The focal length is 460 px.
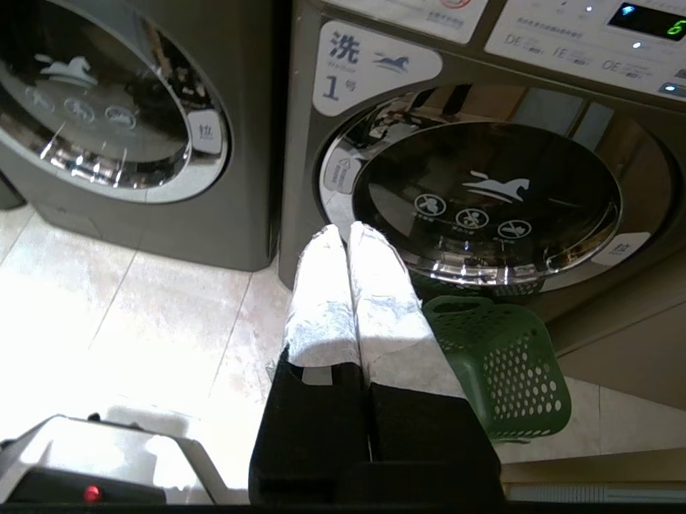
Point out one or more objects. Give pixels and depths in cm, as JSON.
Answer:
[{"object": "green laundry basket", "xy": [502, 364], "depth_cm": 115.9}]

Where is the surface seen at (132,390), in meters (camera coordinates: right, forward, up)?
(-0.512, 1.095, -0.323)

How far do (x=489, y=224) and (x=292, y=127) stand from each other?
0.374 meters

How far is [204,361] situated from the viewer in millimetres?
1157

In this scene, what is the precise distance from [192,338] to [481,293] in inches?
28.04

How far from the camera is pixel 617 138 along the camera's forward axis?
606mm

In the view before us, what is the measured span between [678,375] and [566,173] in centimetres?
78.0

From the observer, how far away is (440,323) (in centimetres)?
106.1

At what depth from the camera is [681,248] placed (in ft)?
2.657

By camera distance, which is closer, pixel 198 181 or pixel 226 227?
pixel 198 181

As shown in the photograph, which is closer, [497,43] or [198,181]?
[497,43]

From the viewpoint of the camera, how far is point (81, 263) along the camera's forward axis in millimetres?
1221

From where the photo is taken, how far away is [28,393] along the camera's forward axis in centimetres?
105.3

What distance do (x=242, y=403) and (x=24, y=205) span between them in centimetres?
84.7

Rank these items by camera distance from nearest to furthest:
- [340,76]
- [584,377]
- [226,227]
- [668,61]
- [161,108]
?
1. [668,61]
2. [340,76]
3. [161,108]
4. [226,227]
5. [584,377]

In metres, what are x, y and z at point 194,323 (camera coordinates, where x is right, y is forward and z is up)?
(-0.391, 1.196, -0.174)

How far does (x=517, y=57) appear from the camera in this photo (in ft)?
1.701

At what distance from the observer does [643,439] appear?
1272 mm
